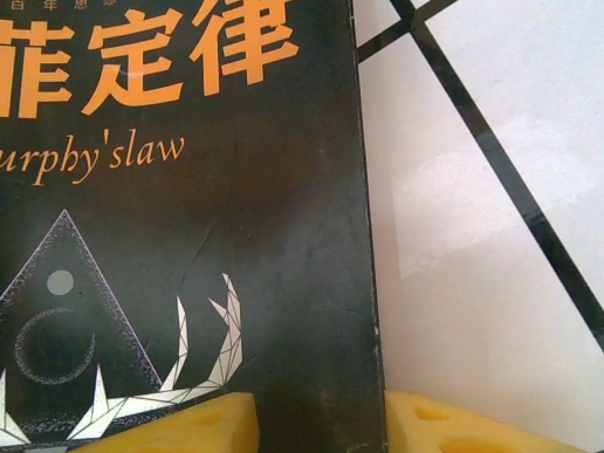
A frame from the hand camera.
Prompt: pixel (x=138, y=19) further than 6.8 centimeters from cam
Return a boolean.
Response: True

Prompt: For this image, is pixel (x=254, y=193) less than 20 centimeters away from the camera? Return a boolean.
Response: True

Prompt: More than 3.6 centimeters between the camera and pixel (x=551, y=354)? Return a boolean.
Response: True

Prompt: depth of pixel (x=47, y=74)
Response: Pixel (x=47, y=74) sits about 12.0 centimeters away.

